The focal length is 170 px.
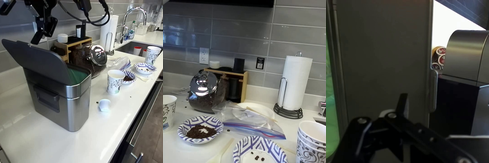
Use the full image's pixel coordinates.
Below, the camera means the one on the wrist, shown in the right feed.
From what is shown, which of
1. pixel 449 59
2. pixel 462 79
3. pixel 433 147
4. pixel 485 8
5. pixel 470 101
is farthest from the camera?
pixel 485 8

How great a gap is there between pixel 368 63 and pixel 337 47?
4.3 centimetres

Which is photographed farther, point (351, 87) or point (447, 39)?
point (447, 39)

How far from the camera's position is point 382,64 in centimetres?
18.3

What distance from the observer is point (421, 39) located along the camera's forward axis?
0.158 m

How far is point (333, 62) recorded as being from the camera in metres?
0.208

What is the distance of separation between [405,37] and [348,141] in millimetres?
108

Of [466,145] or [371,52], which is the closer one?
[466,145]

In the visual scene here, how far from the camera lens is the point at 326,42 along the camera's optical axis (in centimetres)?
21.2

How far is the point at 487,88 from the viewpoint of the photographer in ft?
1.020

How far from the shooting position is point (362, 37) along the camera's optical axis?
0.185 metres

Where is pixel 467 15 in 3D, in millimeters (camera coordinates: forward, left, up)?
(2621, -972, 1077)

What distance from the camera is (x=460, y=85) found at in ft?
0.985

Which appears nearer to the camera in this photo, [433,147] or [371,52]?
[433,147]

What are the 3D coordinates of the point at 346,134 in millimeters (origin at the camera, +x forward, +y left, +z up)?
(98, 35, -30)

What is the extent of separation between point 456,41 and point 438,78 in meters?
0.118

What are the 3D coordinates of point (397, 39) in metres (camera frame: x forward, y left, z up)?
(0.168, 0.009, 0.042)

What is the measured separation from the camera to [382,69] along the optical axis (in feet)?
0.609

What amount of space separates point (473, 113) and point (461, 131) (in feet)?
0.148

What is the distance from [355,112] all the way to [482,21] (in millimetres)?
3455

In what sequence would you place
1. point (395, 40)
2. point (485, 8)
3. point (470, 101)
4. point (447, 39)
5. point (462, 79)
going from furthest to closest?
point (485, 8) > point (447, 39) > point (462, 79) > point (470, 101) > point (395, 40)

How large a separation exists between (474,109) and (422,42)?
0.185m

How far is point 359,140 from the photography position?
92 millimetres
